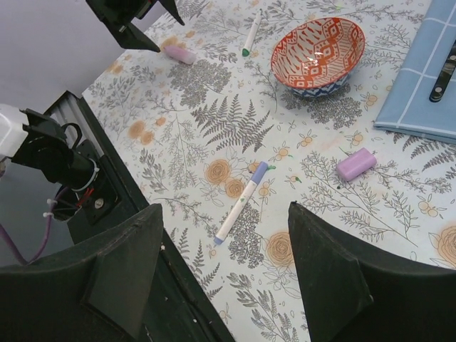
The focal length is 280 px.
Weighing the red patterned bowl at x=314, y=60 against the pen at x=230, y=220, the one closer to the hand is the pen.
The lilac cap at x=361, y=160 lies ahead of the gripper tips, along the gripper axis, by 132 millimetres.
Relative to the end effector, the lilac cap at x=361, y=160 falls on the right.
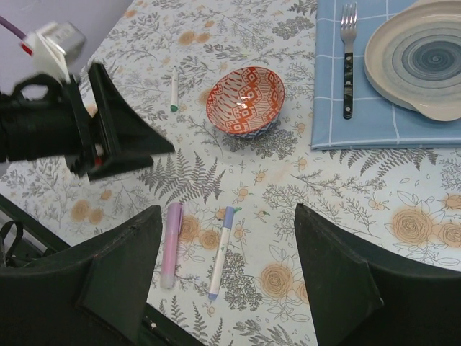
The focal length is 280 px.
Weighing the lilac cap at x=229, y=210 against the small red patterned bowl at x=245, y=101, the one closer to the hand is the lilac cap.
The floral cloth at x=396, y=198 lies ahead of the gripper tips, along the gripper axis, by 120 millimetres.
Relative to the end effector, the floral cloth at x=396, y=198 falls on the right.
